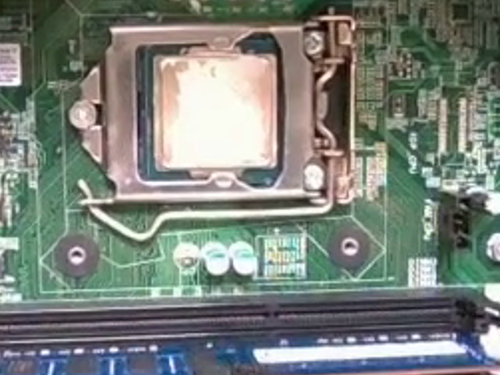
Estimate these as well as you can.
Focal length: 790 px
The estimated width of the square silver processor seen at <216, 98> is three centimetres.
The depth of the square silver processor seen at <216, 98> is twenty-one centimetres.
